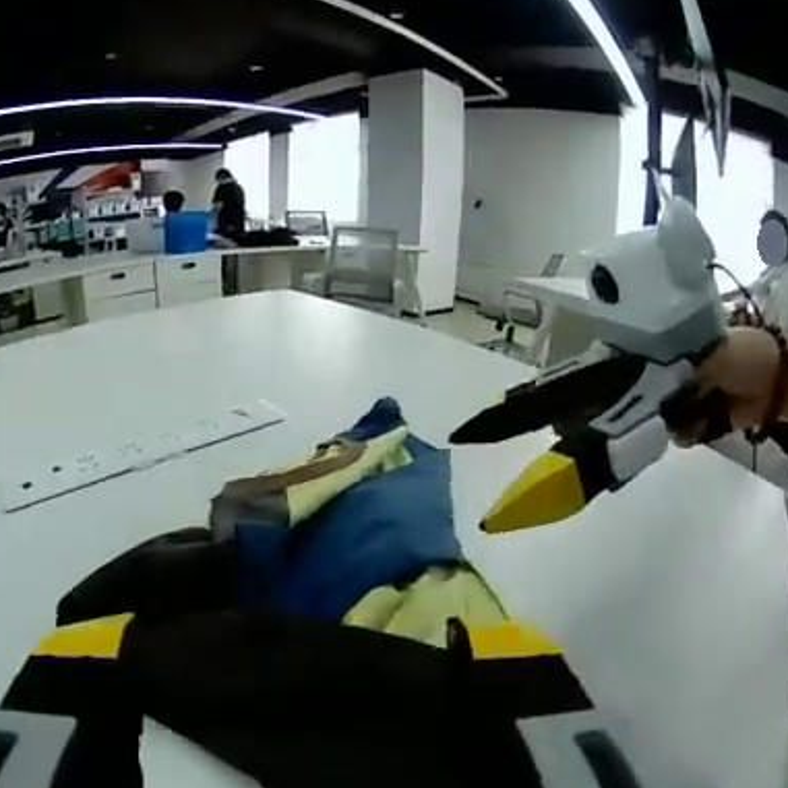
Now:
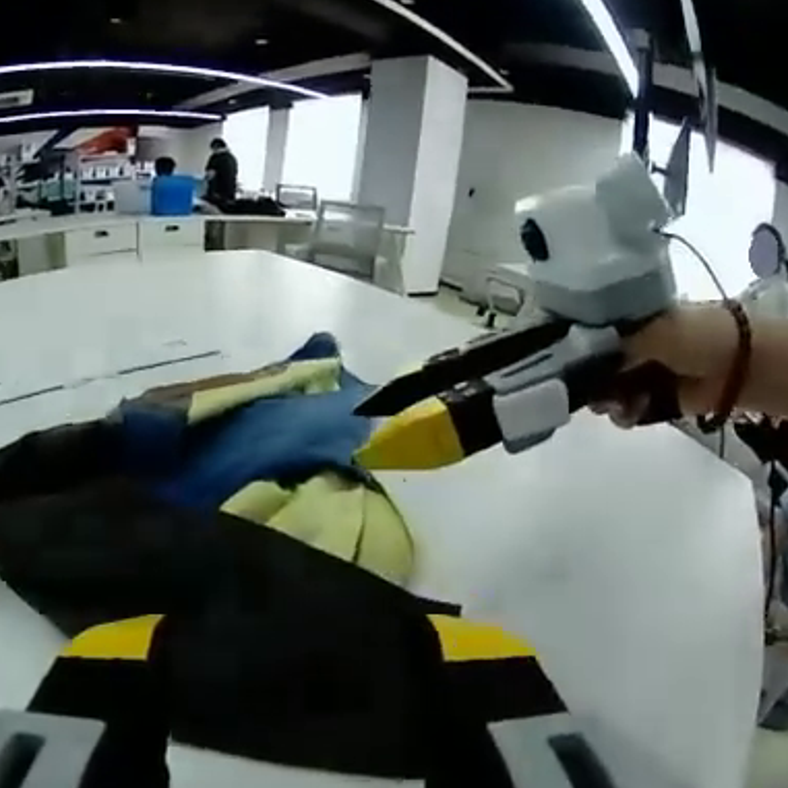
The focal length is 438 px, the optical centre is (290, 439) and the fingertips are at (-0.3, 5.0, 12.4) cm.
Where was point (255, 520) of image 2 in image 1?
[375, 628]
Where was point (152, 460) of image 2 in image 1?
[264, 573]
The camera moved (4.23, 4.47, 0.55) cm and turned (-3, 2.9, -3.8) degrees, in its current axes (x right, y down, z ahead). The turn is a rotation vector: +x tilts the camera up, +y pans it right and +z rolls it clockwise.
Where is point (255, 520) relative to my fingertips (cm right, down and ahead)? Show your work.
In image 1: (375, 628)
Lens distortion: too large to triangulate
Depth ≈ 19.3 cm
Right of the camera = (x - centre x) * depth / focal length = (255 - 290) * 19.3 / 438 = -1.5 cm
Down from the camera = (y - centre y) * depth / focal length = (520 - 439) * 19.3 / 438 = 3.6 cm
From the fingertips = (right, down, depth) - fingertips = (-1.5, 3.6, 19.3) - (-0.3, 5.0, 12.4) = (-1.2, -1.4, 6.9) cm
Between the fingers? no
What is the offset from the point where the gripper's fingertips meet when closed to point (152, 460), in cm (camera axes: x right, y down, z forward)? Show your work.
In image 1: (264, 573)
Lens distortion: small
Without the rotation = (264, 573) rotated by (3, -2.9, 3.8) degrees = (234, 546)
Parallax in y = 546 - 460 = 86 px
Pixels from centre = 546 - 439 = 107 px
Depth = (focal length * move down - pixels from centre * move ahead) / parallax = (438 * 4.47 - 107 * 0.55) / 86 = (1957.86 - 58.85) / 86 = 1899.01 / 86 = 22.1 cm
Right of the camera ≈ -7.2 cm
Down from the camera ≈ 1.1 cm
From the fingertips = (right, down, depth) - fingertips = (-7.2, 1.1, 22.1) - (-0.3, 5.0, 12.4) = (-6.9, -3.9, 9.7) cm
Between the fingers? no
